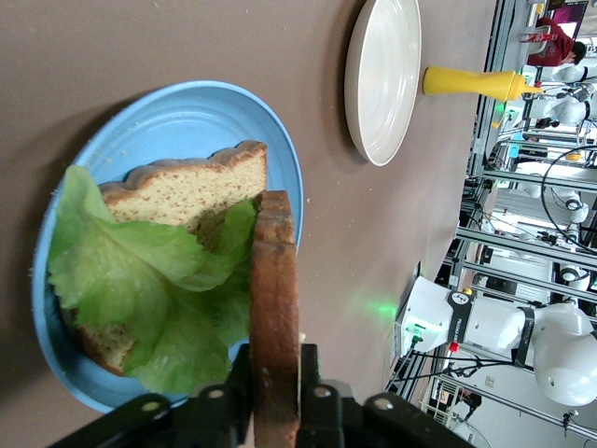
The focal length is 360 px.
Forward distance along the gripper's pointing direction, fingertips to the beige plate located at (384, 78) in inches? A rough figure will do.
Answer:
12 inches.
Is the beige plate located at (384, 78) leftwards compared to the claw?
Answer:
No.
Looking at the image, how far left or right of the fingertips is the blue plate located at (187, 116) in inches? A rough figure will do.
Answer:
Left by 2 inches.
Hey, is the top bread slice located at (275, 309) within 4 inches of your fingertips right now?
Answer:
Yes.
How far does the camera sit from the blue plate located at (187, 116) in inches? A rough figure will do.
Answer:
9 inches.
